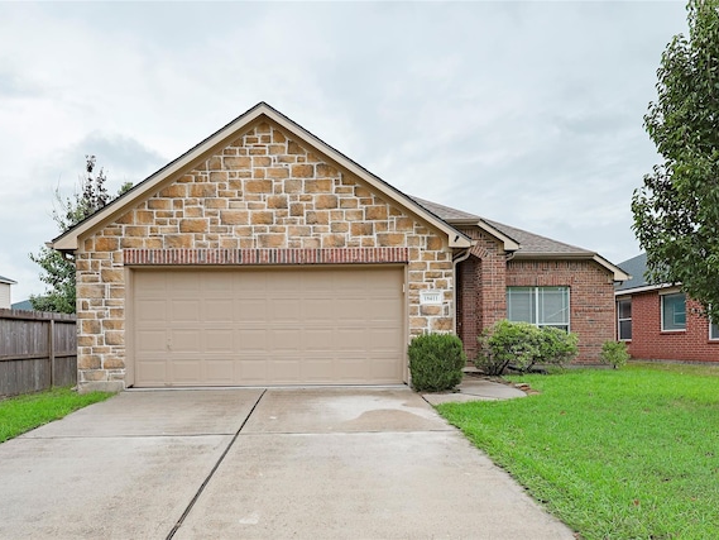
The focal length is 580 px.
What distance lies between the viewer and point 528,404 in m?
9.06

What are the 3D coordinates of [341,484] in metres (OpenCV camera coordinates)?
(-0.16, 1.92, 5.16)

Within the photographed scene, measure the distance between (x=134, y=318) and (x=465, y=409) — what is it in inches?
263

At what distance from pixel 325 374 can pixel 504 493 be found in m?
6.90

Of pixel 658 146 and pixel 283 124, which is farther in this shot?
pixel 283 124

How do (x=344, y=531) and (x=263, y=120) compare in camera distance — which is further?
(x=263, y=120)

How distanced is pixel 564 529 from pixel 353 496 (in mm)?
1676

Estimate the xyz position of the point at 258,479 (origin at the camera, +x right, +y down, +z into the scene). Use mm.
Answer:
(-933, 1933, 5296)

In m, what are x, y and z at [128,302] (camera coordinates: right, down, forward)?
(-4.48, 0.64, 11.05)

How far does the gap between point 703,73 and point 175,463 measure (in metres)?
8.99

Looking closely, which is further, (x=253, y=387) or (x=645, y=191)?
(x=253, y=387)

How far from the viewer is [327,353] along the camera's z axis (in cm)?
1154

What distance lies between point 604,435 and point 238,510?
4430mm

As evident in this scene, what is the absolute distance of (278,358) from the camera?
1148cm

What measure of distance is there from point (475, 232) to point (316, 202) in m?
5.50

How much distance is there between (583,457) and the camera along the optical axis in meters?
5.83

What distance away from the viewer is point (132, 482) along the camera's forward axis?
17.3 ft

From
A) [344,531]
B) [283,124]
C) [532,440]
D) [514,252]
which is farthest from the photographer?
[514,252]

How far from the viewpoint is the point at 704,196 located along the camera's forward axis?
27.4 ft

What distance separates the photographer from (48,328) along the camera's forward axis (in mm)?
12740

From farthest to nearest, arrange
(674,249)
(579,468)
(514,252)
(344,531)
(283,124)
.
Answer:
(514,252)
(283,124)
(674,249)
(579,468)
(344,531)

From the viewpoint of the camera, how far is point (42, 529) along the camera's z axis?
13.8ft

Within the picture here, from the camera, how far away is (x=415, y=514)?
176 inches
